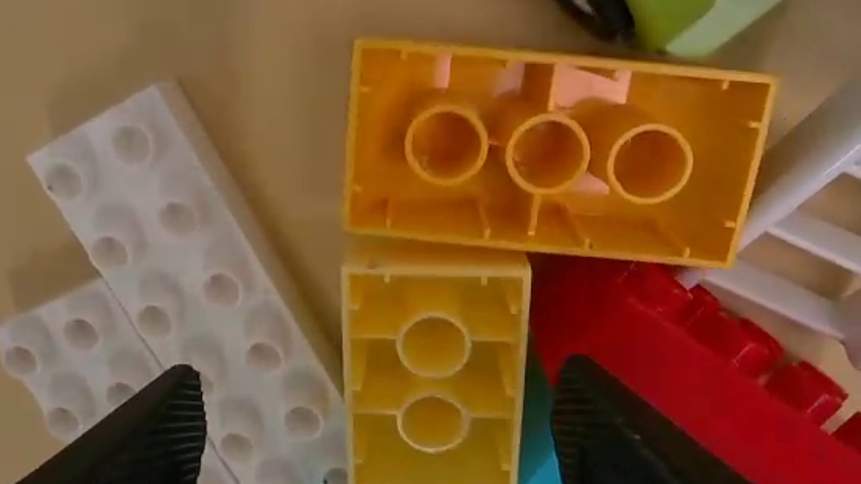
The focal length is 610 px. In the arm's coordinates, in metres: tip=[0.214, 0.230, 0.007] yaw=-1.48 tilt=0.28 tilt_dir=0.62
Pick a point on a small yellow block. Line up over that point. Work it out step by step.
Small yellow block: at (432, 375)
Where the gripper would land: (391, 349)
Error right in the image ~ 0.008 m
Error up in the image ~ -0.005 m
Image right, in the arm's axes = (cos(yaw), sin(yaw)) = (cos(-1.48), sin(-1.48)) = (0.091, -0.996)
Image up, in the arm's axes = (-sin(yaw), cos(yaw)) = (0.996, 0.091)
Move = error right * image right + error up * image up = 0.008 * (0.091, -0.996) + (-0.005) * (0.996, 0.091) = (-0.004, -0.008) m
Target = tip + move = (0.214, 0.230) + (-0.004, -0.008) = (0.210, 0.222) m
Distance to move = sqrt((-0.004)**2 + (-0.008)**2) = 0.009 m
Lined up to begin with (within 0.02 m)? 0.009 < 0.02, so yes
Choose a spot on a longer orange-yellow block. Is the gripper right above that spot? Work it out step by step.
Longer orange-yellow block: at (550, 150)
Where the gripper would land: (391, 349)
Error right in the image ~ 0.026 m
Error up in the image ~ 0.037 m
Image right, in the arm's axes = (cos(yaw), sin(yaw)) = (cos(-1.48), sin(-1.48)) = (0.091, -0.996)
Image up, in the arm's axes = (-sin(yaw), cos(yaw)) = (0.996, 0.091)
Move = error right * image right + error up * image up = 0.026 * (0.091, -0.996) + 0.037 * (0.996, 0.091) = (0.039, -0.023) m
Target = tip + move = (0.214, 0.230) + (0.039, -0.023) = (0.253, 0.207) m
Distance to move = sqrt(0.039**2 + (-0.023)**2) = 0.045 m
Lined up (within 0.02 m)? 0.045 >= 0.02, so no
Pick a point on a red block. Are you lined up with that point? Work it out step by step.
Red block: at (659, 357)
Where the gripper would land: (391, 349)
Error right in the image ~ 0.046 m
Error up in the image ~ 0.002 m
Image right, in the arm's axes = (cos(yaw), sin(yaw)) = (cos(-1.48), sin(-1.48)) = (0.091, -0.996)
Image up, in the arm's axes = (-sin(yaw), cos(yaw)) = (0.996, 0.091)
Move = error right * image right + error up * image up = 0.046 * (0.091, -0.996) + 0.002 * (0.996, 0.091) = (0.006, -0.046) m
Target = tip + move = (0.214, 0.230) + (0.006, -0.046) = (0.220, 0.184) m
Distance to move = sqrt(0.006**2 + (-0.046)**2) = 0.046 m
Lined up (within 0.02 m)? 0.046 >= 0.02, so no
